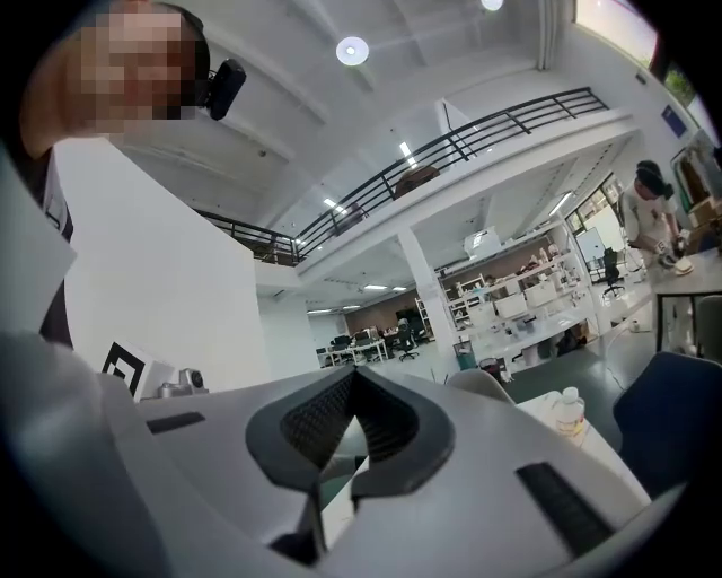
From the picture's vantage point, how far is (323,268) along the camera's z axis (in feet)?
10.468

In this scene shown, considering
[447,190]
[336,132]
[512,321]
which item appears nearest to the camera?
[512,321]

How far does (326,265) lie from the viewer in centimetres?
314.2

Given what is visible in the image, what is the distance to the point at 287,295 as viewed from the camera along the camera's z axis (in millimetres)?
3919

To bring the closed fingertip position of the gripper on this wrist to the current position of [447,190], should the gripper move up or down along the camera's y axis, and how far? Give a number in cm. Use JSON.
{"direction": "up", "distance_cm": 135.7}

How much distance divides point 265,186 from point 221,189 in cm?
133.3

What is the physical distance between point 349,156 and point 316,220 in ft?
5.601

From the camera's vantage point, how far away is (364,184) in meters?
2.932

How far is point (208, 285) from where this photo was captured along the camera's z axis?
89.9cm

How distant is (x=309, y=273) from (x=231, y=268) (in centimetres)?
230.7

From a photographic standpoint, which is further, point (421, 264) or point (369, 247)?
point (369, 247)

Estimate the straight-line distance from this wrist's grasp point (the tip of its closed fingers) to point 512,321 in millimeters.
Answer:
2599

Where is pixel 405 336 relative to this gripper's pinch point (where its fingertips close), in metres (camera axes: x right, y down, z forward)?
(1.379, 1.507, 4.809)

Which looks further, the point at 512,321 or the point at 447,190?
the point at 447,190

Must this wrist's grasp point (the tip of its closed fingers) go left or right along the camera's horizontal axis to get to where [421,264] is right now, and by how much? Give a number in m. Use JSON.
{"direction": "right", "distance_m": 0.837}

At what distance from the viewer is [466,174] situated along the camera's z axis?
181.0cm

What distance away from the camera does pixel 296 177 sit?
3856 millimetres

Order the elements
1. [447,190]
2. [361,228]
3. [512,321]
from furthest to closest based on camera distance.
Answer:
[361,228]
[447,190]
[512,321]

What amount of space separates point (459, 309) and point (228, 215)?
8920 mm

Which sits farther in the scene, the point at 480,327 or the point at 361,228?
the point at 361,228

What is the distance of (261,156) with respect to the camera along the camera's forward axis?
3.247 m

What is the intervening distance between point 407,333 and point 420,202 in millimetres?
3842

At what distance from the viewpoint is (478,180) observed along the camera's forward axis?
1778 mm

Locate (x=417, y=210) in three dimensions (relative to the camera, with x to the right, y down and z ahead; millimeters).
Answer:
(825, -1062, 2242)

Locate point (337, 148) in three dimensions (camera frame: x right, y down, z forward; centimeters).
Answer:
(-50.9, -315.3, 329.6)

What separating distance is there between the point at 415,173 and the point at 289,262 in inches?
128.36

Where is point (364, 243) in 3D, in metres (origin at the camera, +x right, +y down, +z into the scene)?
(0.080, -0.679, 2.707)
